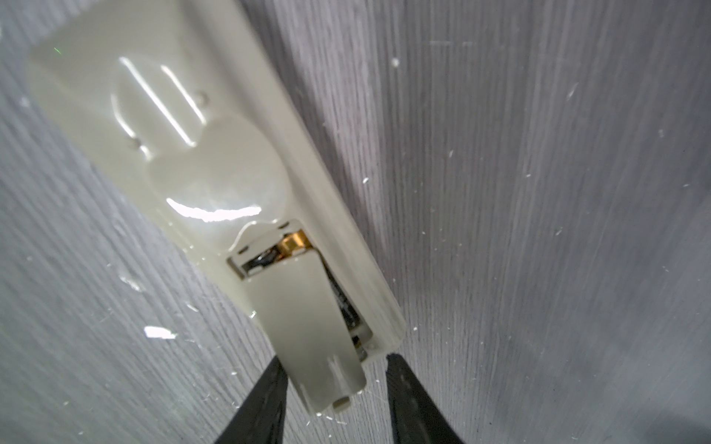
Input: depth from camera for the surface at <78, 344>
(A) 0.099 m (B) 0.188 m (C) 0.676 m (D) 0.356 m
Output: A
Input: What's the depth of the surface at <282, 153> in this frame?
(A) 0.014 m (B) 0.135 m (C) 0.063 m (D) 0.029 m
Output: C
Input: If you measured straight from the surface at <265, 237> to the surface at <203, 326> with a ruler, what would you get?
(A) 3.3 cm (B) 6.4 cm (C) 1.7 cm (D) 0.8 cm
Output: B
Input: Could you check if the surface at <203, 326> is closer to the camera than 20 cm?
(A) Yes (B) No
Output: A
